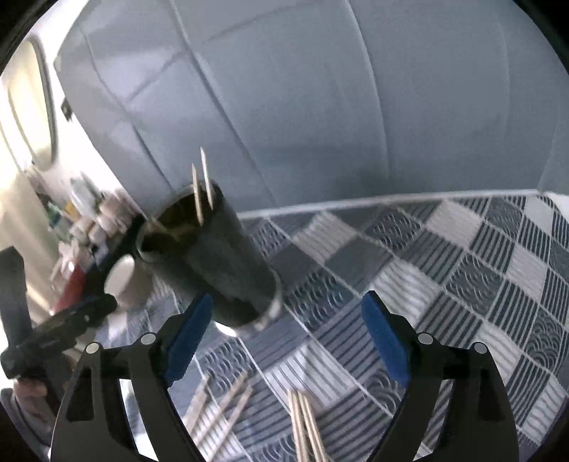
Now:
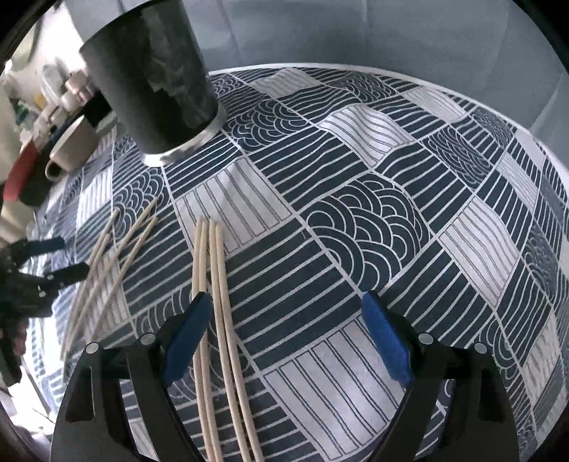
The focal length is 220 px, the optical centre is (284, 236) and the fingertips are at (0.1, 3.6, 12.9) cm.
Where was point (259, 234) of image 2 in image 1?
[335, 399]
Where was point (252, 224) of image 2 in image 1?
[329, 392]
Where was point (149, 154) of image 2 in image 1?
[224, 325]
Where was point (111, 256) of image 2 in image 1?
[214, 411]
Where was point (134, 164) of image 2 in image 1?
[211, 331]
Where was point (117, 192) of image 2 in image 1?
[202, 356]
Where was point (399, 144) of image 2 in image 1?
[428, 301]
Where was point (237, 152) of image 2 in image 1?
[307, 336]
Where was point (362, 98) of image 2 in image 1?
[395, 250]
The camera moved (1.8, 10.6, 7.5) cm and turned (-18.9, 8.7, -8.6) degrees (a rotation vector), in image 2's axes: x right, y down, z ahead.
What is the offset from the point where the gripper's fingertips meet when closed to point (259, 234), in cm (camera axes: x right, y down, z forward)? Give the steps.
Same point in image 1: (335, 399)
Lens distortion: too large to triangulate
Depth by eye ≈ 14.6 cm
Right of the camera = (x - centre x) · depth / focal length = (259 - 284) · 14.6 / 220 = -1.7 cm
Down from the camera = (y - centre y) · depth / focal length = (234 - 236) · 14.6 / 220 = -0.1 cm
From the fingertips = (right, down, depth) - fingertips = (-1.7, -0.1, 14.6) - (0.1, 3.6, 12.9) = (-1.8, -3.7, 1.7) cm
Would the fingertips close on that exact spot? no
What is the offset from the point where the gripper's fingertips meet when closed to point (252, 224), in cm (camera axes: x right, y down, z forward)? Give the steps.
Same point in image 1: (329, 392)
Lens distortion: too large to triangulate
Depth by eye ≈ 15.0 cm
Right of the camera = (x - centre x) · depth / focal length = (252 - 284) · 15.0 / 220 = -2.2 cm
Down from the camera = (y - centre y) · depth / focal length = (224 - 236) · 15.0 / 220 = -0.8 cm
From the fingertips = (right, down, depth) - fingertips = (-2.2, -0.8, 15.0) - (0.1, 3.6, 12.9) = (-2.3, -4.4, 2.1) cm
Would the fingertips close on that exact spot? no
